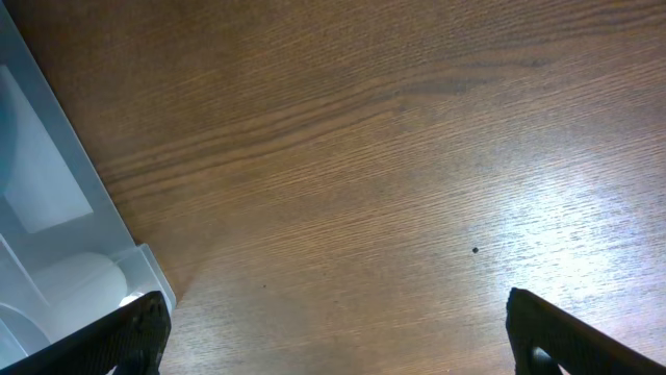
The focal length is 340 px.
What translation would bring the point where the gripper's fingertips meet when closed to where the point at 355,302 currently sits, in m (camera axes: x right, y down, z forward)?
(0.022, 0.066, 0.198)

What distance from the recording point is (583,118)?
0.23 metres

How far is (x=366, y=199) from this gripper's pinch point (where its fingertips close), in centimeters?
17.3

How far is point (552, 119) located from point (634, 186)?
0.269 feet

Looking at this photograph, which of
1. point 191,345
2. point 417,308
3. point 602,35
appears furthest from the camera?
point 191,345

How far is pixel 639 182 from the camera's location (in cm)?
24.2

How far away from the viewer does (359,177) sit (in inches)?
10.17

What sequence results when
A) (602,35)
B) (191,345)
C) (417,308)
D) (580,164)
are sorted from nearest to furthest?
(602,35)
(580,164)
(417,308)
(191,345)

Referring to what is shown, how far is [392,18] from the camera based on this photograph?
22.3cm

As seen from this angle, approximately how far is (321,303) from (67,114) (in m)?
0.26

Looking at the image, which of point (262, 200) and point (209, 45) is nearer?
point (209, 45)

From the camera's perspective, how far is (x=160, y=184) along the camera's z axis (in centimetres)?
27.4

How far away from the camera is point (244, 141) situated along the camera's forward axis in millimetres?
257

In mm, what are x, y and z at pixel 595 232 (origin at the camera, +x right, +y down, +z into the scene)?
(203, 35, 256)

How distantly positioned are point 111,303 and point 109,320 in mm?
264

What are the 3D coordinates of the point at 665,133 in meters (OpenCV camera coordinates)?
(0.231, -0.036, 0.231)

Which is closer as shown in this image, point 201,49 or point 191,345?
point 201,49

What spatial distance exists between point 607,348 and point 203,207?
265mm

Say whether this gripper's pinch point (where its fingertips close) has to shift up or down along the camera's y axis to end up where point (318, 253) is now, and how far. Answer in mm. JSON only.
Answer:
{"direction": "down", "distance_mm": 21}

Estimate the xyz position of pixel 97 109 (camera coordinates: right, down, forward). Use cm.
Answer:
(-18.1, -5.9, 26.0)

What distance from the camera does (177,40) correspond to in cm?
23.9

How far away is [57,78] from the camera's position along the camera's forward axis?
0.835 ft

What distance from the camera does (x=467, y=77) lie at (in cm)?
23.1

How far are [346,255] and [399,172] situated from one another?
0.269 feet

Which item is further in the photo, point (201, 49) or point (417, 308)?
point (417, 308)

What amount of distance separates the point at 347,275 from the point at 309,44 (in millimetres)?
183

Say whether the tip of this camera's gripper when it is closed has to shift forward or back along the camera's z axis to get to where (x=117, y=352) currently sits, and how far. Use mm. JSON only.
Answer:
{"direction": "back", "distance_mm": 18}
